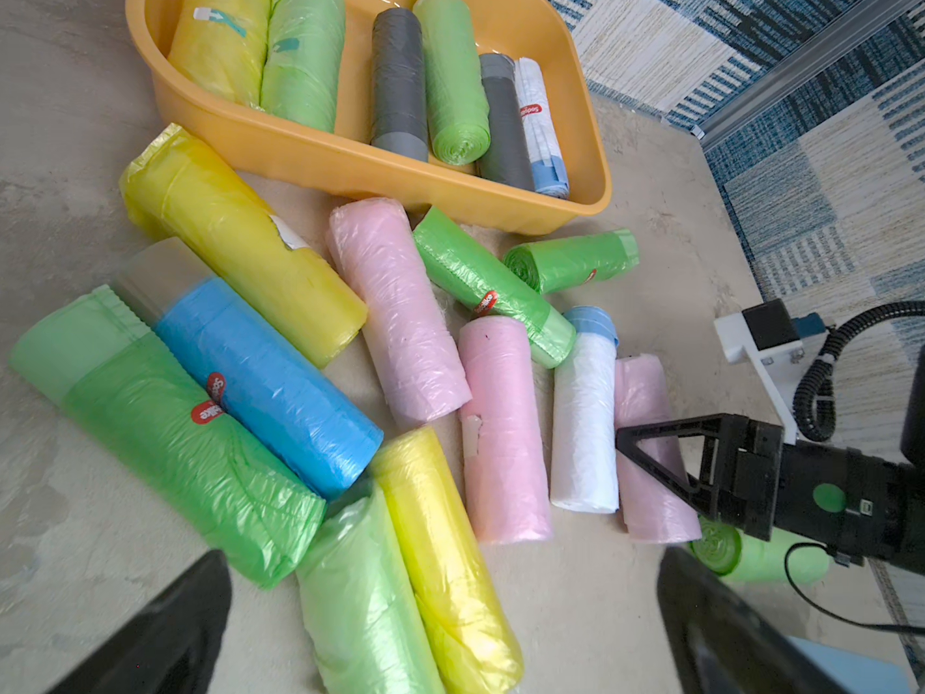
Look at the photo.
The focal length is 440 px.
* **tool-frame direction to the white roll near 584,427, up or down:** down
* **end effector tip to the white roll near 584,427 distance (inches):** 9.5
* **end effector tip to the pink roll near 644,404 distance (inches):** 11.5
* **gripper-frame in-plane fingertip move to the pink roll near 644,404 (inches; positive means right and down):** (6.1, 4.9)
